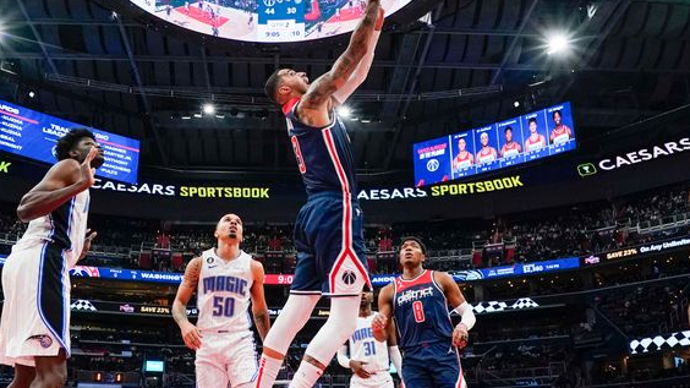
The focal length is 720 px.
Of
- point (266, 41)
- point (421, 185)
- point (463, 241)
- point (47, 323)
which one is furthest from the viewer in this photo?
point (463, 241)

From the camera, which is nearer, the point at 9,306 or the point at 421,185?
the point at 9,306

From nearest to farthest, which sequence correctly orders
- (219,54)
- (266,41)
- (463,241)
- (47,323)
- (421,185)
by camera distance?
1. (47,323)
2. (266,41)
3. (219,54)
4. (421,185)
5. (463,241)

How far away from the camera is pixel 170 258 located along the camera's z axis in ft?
113

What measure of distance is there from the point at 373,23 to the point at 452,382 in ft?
13.0

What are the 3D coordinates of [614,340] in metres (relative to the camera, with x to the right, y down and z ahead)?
(10.89, 5.93, 29.51)

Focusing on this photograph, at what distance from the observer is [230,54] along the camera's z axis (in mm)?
24818

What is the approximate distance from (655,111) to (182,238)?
23.0 meters

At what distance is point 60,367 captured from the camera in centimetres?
468

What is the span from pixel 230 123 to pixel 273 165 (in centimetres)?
724

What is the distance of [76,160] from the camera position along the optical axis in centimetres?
523

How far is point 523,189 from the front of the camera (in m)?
36.7

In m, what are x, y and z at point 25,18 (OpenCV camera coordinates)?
(-10.55, -5.77, 23.08)

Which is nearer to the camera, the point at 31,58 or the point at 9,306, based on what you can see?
the point at 9,306

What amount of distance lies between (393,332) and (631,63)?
2167cm

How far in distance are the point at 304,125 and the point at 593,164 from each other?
28.9 metres

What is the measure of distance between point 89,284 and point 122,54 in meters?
14.3

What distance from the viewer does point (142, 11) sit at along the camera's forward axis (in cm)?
1849

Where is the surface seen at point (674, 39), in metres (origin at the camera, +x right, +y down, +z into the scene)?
(11.64, -5.46, 25.69)

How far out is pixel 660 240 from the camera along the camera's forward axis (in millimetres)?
29575

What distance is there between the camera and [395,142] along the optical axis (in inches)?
1338

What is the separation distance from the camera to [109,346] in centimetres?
3053

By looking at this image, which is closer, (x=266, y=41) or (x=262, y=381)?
(x=262, y=381)
